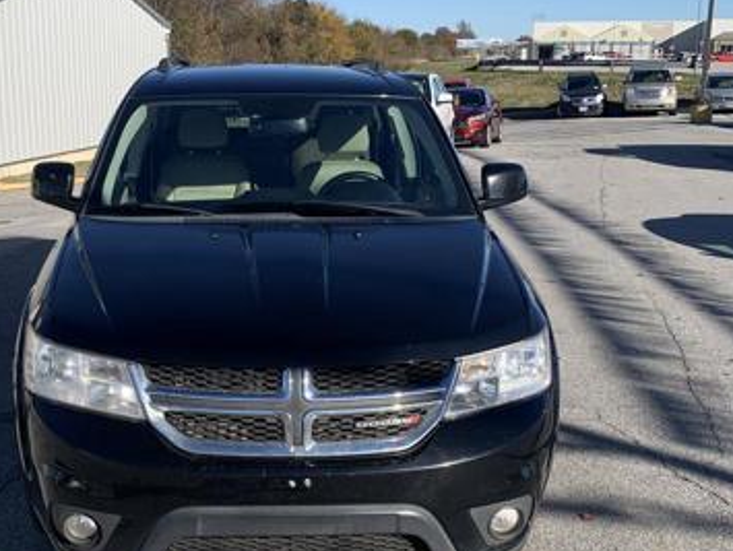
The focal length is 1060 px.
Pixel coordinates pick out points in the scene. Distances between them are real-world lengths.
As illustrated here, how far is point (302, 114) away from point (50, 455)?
228 cm

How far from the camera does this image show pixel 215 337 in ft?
9.98

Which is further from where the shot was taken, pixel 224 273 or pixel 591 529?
pixel 591 529

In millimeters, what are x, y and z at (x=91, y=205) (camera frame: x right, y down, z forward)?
(-1131, -290, 4294)

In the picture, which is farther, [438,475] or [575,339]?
[575,339]

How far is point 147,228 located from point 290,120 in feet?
3.55

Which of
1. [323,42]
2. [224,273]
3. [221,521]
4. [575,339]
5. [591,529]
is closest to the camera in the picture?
[221,521]

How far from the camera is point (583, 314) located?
778cm

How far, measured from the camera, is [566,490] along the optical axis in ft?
14.8

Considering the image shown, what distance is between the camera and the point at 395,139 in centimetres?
487

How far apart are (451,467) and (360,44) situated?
7684 cm

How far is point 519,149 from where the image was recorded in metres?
24.1

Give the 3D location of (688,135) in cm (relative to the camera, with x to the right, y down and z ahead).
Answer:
(780, -340, 2650)

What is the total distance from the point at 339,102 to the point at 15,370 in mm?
2109

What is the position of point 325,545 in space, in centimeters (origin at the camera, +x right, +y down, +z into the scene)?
(-12, 77, 298)

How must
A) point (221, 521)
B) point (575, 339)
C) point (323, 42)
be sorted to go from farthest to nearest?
point (323, 42), point (575, 339), point (221, 521)

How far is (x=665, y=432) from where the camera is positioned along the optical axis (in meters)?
5.30

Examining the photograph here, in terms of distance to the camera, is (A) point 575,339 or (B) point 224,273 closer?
(B) point 224,273

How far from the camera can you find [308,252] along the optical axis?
370 cm

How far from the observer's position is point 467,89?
26.6 meters

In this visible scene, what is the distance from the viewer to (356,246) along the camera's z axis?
3819 mm

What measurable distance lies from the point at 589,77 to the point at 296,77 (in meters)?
35.3

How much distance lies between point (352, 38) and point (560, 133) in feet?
165
